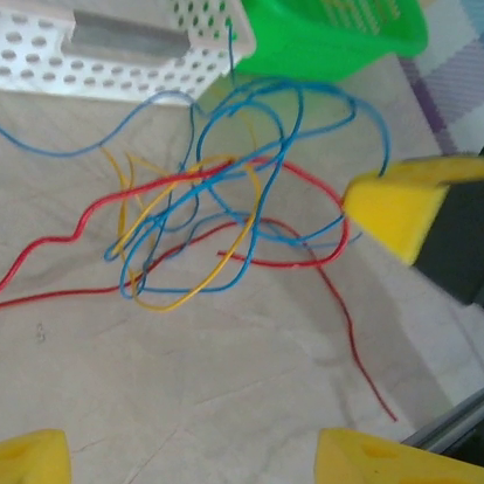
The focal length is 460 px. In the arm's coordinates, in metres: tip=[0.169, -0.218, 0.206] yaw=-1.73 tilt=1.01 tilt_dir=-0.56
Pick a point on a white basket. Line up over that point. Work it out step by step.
White basket: pixel (29, 45)
Spot straight below the gripper: (1, 477)
Error right in the image ≈ -0.035 m (measured parallel to the ground, though from here the point appears right of the landing spot)
Error up in the image ≈ 0.235 m
Image right, in the arm's axes = (cos(yaw), sin(yaw)) = (cos(-1.73), sin(-1.73)) = (-0.159, -0.987)
Image up, in the arm's axes = (-sin(yaw), cos(yaw)) = (0.987, -0.159)
Move = error right * image right + error up * image up = -0.035 * (-0.159, -0.987) + 0.235 * (0.987, -0.159) = (0.238, -0.003) m
New position = tip + move = (0.169, -0.218) + (0.238, -0.003) = (0.407, -0.221) m
Distance to move = sqrt(0.238^2 + (-0.003)^2) = 0.238 m
Already lined up (within 0.02 m)? 0.238 >= 0.02, so no
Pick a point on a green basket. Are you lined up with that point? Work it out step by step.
Green basket: pixel (324, 39)
Spot straight below the gripper: (1, 477)
Error right in the image ≈ 0.186 m
Error up in the image ≈ 0.344 m
Image right, in the arm's axes = (cos(yaw), sin(yaw)) = (cos(-1.73), sin(-1.73)) = (-0.159, -0.987)
Image up, in the arm's axes = (-sin(yaw), cos(yaw)) = (0.987, -0.159)
Move = error right * image right + error up * image up = 0.186 * (-0.159, -0.987) + 0.344 * (0.987, -0.159) = (0.310, -0.238) m
New position = tip + move = (0.169, -0.218) + (0.310, -0.238) = (0.479, -0.456) m
Distance to move = sqrt(0.310^2 + (-0.238)^2) = 0.391 m
Lined up (within 0.02 m)? 0.391 >= 0.02, so no
